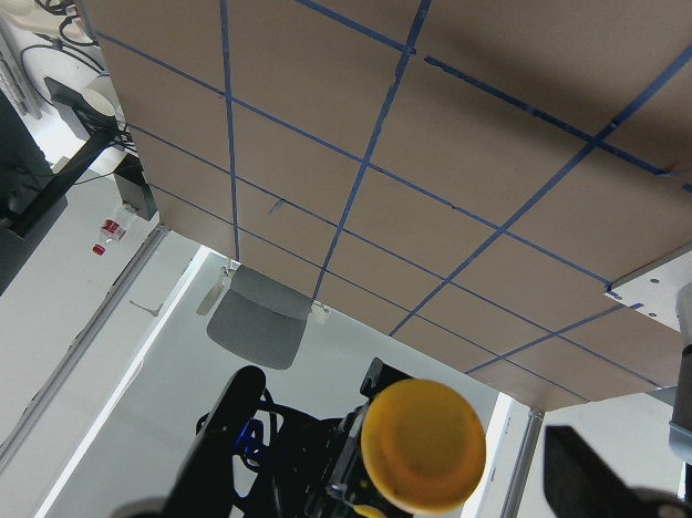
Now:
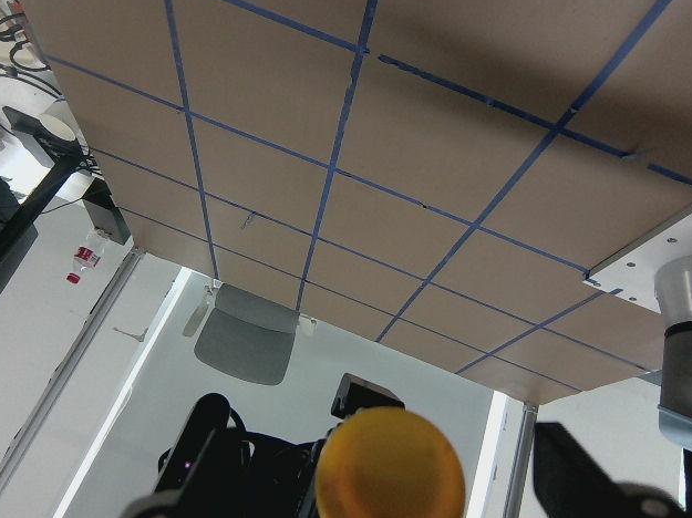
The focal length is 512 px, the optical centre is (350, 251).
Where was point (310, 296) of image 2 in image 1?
[328, 285]
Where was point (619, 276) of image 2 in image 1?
[641, 291]
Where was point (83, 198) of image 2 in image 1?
[115, 172]
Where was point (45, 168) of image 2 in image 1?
[81, 141]
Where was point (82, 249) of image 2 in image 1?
[109, 222]
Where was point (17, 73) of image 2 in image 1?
[62, 46]
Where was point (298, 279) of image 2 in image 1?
[318, 268]
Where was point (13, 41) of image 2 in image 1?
[64, 15]
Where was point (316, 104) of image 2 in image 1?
[356, 99]
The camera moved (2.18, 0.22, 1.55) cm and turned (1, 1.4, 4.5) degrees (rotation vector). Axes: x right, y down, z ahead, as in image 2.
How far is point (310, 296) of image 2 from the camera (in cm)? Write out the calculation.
Same point in image 1: (328, 285)
Lens distortion: small
With the camera's turn undone = (328, 285) rotated by (-1, -1.4, -4.5) degrees = (319, 296)
Disparity in x = 319 − 310 = 9 px, too small to triangulate
Depth by eye ≈ 128.5 cm
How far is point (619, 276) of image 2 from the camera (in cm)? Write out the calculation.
Same point in image 1: (641, 291)
Lens distortion: small
With the camera's turn undone = (641, 291) rotated by (-1, -1.4, -4.5) degrees = (628, 277)
Disparity in x = 628 − 619 = 9 px, too small to triangulate
Depth by eye ≈ 75.7 cm
